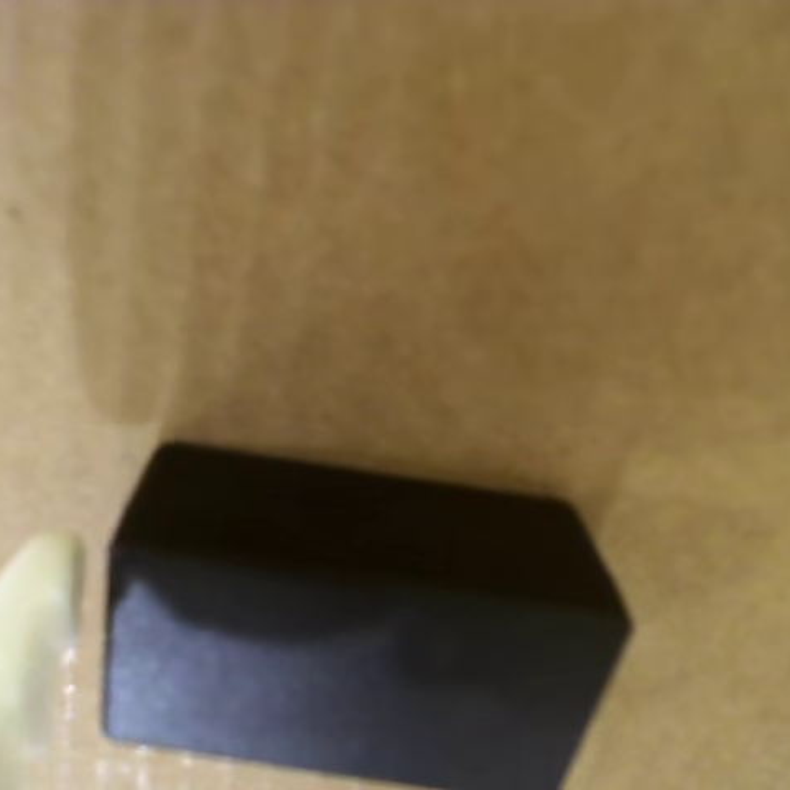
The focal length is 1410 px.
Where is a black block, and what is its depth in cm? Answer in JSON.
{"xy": [362, 632], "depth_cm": 9.7}
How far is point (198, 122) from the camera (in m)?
0.097
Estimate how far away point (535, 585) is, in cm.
9.7
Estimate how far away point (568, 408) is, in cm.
10.4
